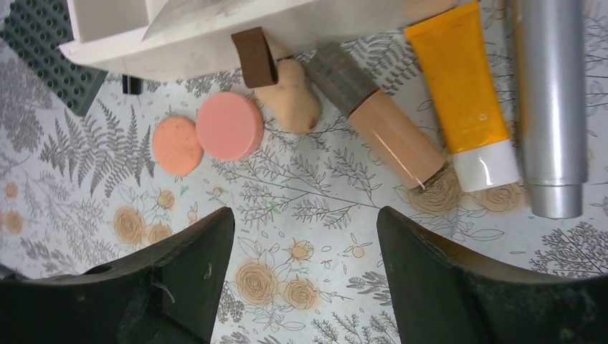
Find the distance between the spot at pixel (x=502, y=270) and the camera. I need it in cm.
7.2 centimeters

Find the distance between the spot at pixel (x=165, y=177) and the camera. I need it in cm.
29.0 centimeters

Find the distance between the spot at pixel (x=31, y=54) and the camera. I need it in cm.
31.0 centimeters

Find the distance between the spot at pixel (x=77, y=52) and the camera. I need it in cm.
20.8 centimeters

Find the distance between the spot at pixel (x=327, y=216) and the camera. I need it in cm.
24.8 centimeters

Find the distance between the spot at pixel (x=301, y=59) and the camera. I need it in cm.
23.9 centimeters

